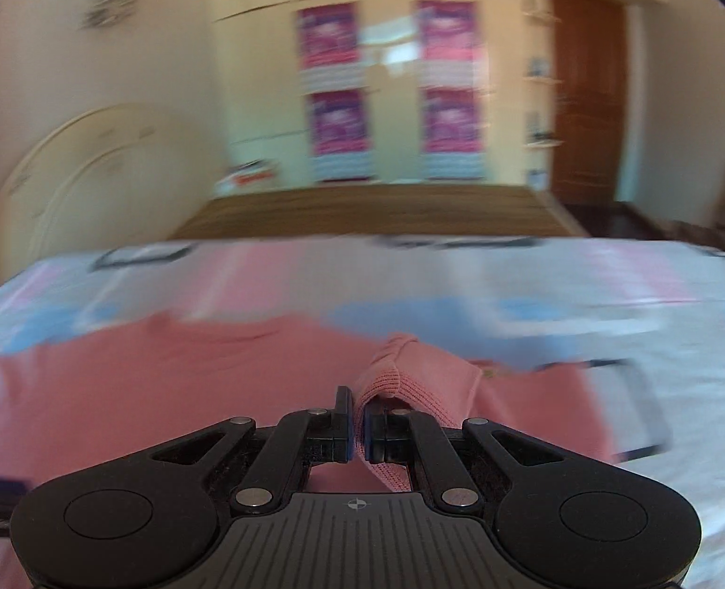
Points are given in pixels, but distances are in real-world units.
**Question:** what is distance between pixel [59, 351] and pixel [155, 123]
**Answer:** 61 in.

**Question:** Can you see the pink sweater? True or false?
**Answer:** True.

**Question:** Does pixel [166, 533] fall at a range of less than 3 in from the camera? True or false?
**Answer:** True.

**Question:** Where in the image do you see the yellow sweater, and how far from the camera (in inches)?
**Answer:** Yellow sweater not visible.

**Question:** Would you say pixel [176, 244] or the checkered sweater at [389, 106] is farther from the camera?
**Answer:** Not found.

